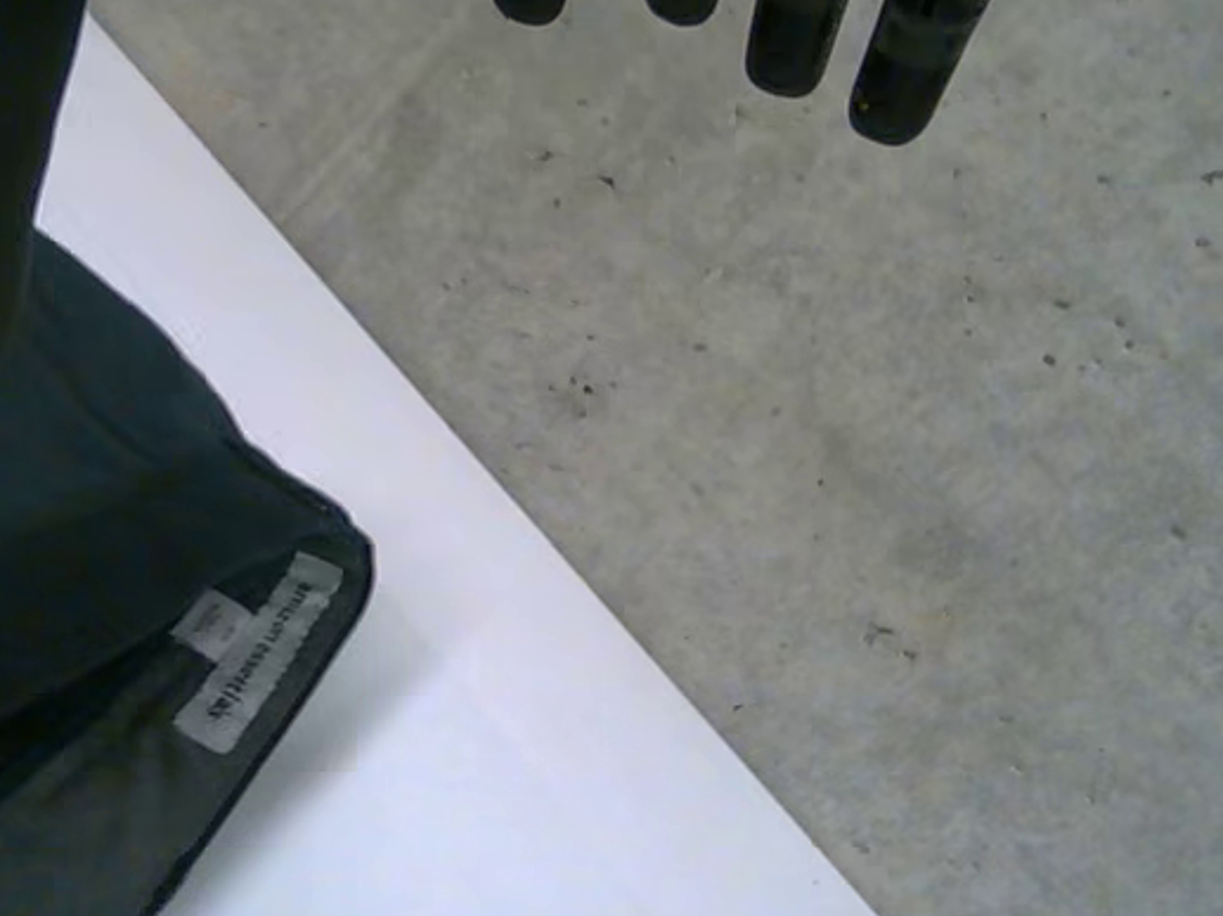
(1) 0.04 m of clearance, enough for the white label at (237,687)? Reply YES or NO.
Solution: YES
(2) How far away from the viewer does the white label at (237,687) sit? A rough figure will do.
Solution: Around 26 cm.
